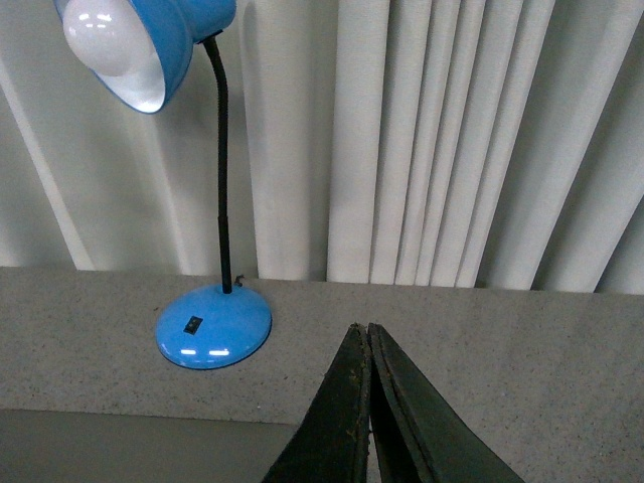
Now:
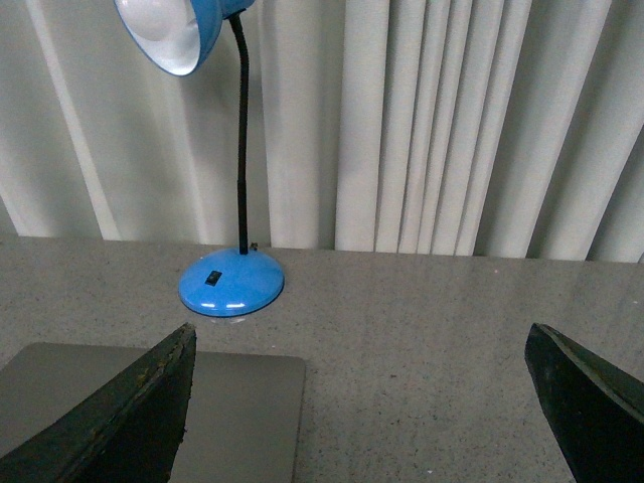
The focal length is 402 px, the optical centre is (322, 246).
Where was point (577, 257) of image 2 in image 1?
[585, 288]
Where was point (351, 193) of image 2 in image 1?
[345, 224]
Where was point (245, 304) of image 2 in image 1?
[229, 351]
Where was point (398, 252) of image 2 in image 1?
[395, 283]
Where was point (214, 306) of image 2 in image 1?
[195, 354]
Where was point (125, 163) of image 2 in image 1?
[95, 189]
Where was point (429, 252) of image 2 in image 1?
[428, 283]
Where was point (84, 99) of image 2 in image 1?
[44, 123]
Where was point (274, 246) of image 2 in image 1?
[261, 277]
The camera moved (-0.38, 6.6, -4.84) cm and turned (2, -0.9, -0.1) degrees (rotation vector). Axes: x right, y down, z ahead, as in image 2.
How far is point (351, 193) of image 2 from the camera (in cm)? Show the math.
Same point in image 1: (345, 224)
Lens distortion: small
Without the rotation = (345, 224) rotated by (-2, 0.9, 0.1) degrees = (351, 238)
Shift in y = 238 - 193 = 45 px
Pixels from centre = 238 - 246 = -8 px
Depth = (focal length * move down - pixels from centre * move ahead) / shift = (402 * 6.6 - (-8) * (-4.84)) / 45 = (2653.2 - 38.72) / 45 = 2614.48 / 45 = 58.1 cm
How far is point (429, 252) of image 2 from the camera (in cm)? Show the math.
Same point in image 1: (428, 283)
Lens distortion: small
Without the rotation = (428, 283) rotated by (-2, 0.9, 0.1) degrees = (435, 298)
Shift in y = 298 - 252 = 46 px
Pixels from centre = 298 - 246 = 52 px
Depth = (focal length * move down - pixels from centre * move ahead) / shift = (402 * 6.6 - 52 * (-4.84)) / 46 = (2653.2 - (-251.68)) / 46 = 2904.88 / 46 = 63.1 cm
